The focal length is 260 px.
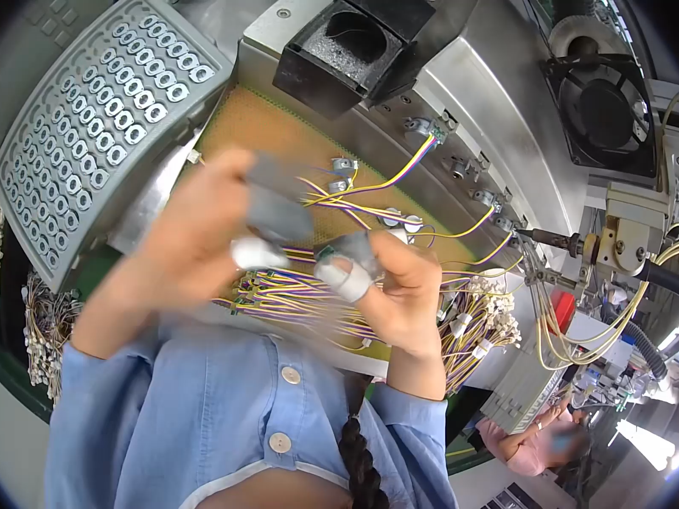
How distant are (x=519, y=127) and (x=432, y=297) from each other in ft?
0.50

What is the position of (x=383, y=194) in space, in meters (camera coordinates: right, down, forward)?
(0.058, -0.080, 0.335)

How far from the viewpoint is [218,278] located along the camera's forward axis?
13.9 centimetres

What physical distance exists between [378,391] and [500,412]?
2.713ft

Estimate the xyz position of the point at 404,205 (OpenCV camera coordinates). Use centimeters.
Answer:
(9.0, -6.8, 34.7)

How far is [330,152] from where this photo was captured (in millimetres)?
287

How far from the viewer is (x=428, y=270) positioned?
5.93 inches

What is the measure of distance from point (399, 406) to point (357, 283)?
19.8cm

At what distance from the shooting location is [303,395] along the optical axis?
0.19 m

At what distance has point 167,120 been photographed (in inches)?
8.64

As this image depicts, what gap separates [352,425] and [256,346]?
11.4 centimetres

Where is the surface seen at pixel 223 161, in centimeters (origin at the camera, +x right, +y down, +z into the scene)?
(-6.0, -4.9, 12.0)

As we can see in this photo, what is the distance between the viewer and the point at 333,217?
1.069ft

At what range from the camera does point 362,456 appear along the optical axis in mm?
168

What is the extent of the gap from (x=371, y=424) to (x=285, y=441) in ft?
0.29

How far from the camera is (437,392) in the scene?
0.27 metres

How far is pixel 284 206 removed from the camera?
0.11 meters
